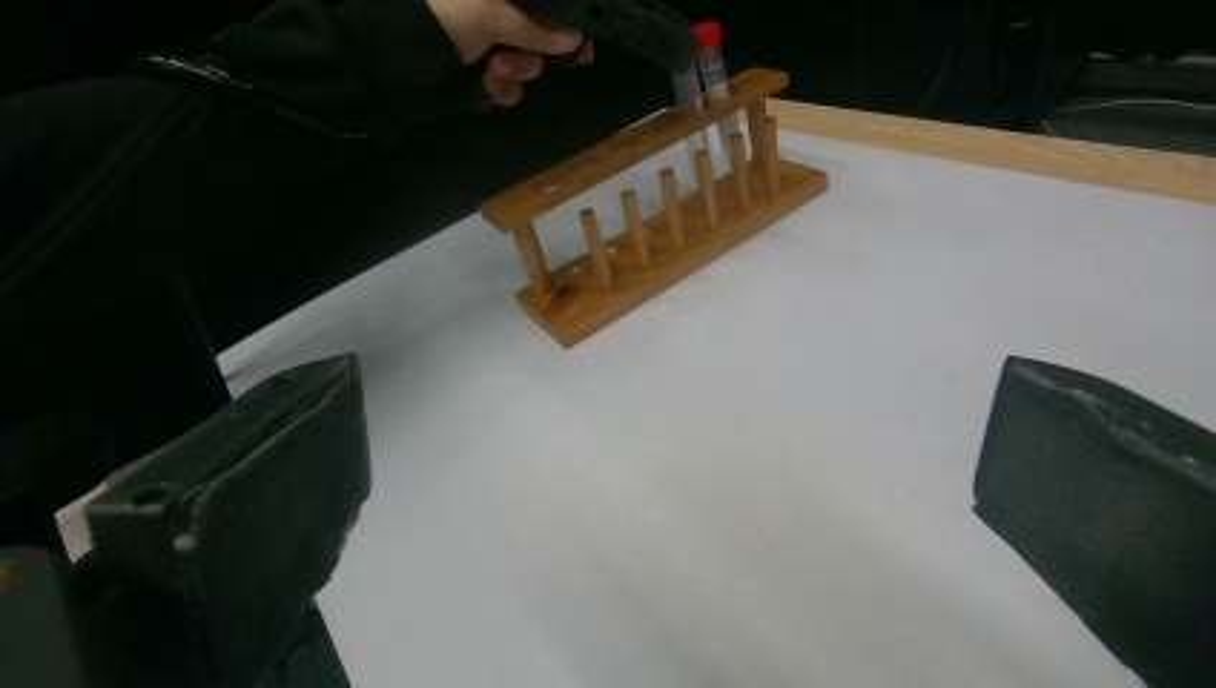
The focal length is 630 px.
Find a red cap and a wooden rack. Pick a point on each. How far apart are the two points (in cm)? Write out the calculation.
Red cap: at (706, 32), depth ≈ 40.4 cm
Wooden rack: at (575, 296), depth ≈ 41.6 cm
Gap in the image plane ≈ 19.2 cm
Depth gap = 41.6 - 40.4 = 1.2 cm
Straight-line distance = √(gap in the image plane² + depth gap²) = √(19.2² + 1.2²) = 19.2 cm
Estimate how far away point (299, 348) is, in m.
0.48
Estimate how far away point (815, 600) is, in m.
0.24
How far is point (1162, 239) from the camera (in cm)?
34.2
